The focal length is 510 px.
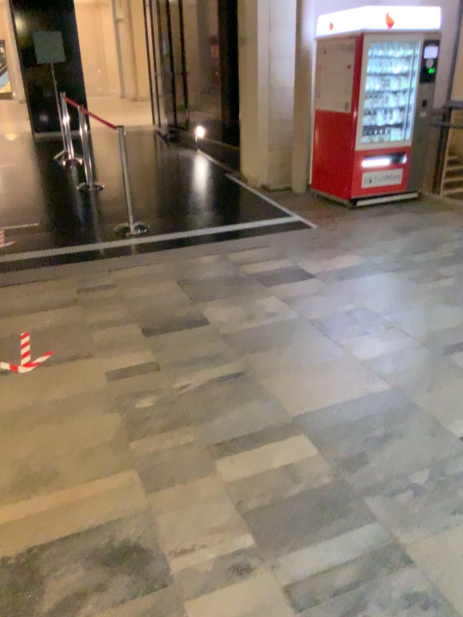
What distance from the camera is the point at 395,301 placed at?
362 cm

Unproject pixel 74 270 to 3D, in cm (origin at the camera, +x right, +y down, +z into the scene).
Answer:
(-134, -27, 439)

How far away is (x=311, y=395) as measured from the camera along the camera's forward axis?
8.57ft

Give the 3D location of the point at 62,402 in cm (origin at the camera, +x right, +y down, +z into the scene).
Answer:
(-86, 52, 261)

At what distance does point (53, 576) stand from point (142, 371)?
129 cm

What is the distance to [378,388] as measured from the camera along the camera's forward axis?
8.73 feet

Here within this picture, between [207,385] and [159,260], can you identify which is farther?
[159,260]

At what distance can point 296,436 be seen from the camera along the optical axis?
232cm

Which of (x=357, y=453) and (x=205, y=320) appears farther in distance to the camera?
(x=205, y=320)

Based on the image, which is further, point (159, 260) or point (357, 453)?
point (159, 260)

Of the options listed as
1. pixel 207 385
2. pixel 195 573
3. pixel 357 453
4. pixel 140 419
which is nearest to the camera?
pixel 195 573

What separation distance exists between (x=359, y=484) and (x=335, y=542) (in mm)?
322

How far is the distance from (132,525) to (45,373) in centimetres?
127

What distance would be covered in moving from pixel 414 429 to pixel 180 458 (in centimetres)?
107

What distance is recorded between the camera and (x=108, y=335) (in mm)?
3266

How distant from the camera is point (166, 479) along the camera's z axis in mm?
2092

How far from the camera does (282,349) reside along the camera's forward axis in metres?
3.05

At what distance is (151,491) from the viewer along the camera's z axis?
2.03 metres

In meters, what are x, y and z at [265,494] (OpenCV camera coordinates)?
(0.14, 0.76, 2.00)

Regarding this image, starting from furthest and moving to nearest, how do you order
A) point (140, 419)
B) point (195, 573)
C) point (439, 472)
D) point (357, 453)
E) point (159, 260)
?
point (159, 260), point (140, 419), point (357, 453), point (439, 472), point (195, 573)

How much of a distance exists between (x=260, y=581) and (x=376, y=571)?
38cm

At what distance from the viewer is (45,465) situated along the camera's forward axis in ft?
7.18

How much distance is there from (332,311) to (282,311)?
1.14 feet
